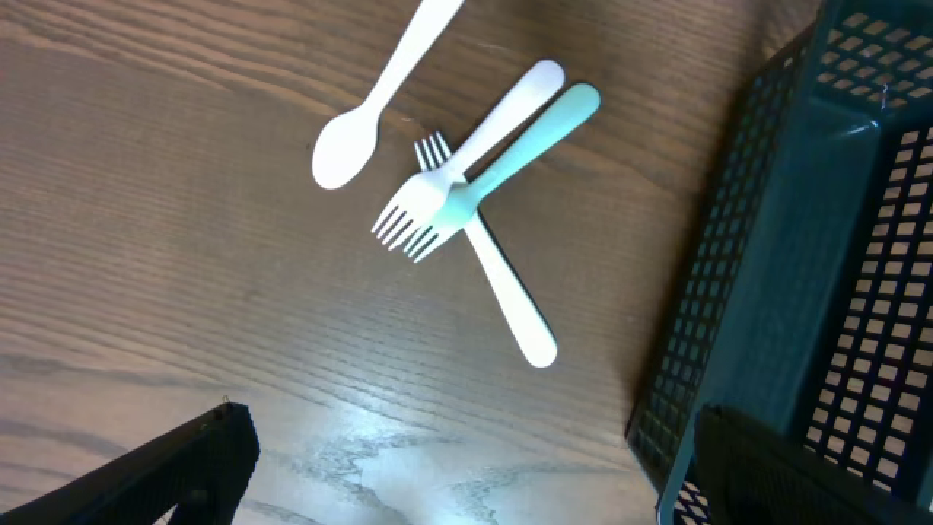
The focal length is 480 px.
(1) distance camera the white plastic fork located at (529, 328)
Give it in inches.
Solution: 12.0
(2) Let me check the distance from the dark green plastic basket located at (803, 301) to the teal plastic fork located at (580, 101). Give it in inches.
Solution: 7.8
